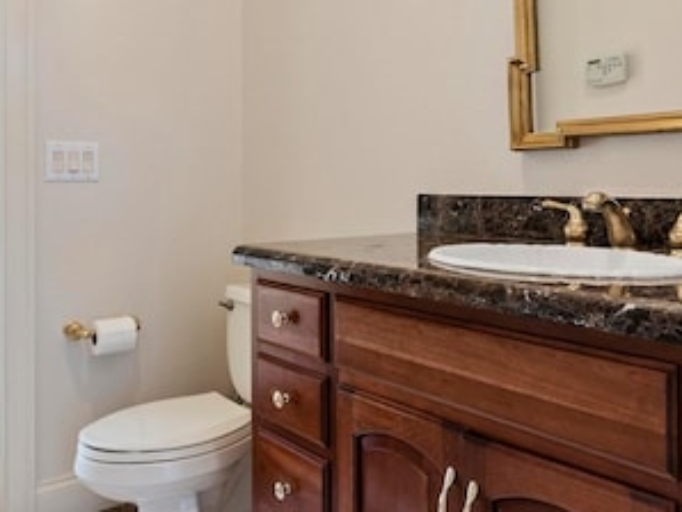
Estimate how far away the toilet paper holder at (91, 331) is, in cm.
215.4
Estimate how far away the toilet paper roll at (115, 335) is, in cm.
216.8
